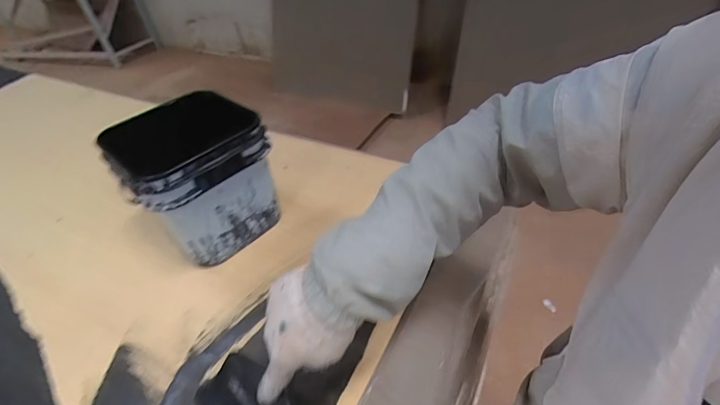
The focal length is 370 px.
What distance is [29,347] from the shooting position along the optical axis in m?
0.526

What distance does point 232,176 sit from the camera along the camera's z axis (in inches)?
21.45

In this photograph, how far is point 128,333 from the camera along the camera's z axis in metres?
0.535

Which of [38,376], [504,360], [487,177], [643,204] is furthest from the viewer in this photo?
[504,360]

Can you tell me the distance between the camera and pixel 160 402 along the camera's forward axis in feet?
1.529

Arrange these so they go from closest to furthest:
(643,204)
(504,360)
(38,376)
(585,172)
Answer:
(643,204), (585,172), (38,376), (504,360)

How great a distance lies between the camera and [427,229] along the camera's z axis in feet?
1.173

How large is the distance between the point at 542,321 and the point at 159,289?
1440 mm

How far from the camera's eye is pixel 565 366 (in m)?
0.372

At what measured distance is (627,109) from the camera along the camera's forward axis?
10.95 inches

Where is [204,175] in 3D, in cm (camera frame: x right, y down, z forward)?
(-21.5, -3.7, 51.2)

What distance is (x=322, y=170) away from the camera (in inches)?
29.47

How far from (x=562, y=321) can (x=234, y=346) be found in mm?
1420

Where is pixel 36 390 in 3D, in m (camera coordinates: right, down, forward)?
(-0.421, 0.245, 0.482)

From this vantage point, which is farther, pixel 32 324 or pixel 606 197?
pixel 32 324

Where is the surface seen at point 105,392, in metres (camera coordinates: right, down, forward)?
(-0.328, 0.245, 0.477)

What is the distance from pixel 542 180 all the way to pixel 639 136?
0.088 meters

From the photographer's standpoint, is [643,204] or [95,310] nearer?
[643,204]

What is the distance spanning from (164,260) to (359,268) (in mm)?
437

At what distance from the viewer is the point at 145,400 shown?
1.532ft

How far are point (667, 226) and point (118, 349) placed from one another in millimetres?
633

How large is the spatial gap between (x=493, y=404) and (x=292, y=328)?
3.971 feet

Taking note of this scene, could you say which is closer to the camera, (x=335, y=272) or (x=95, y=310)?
(x=335, y=272)
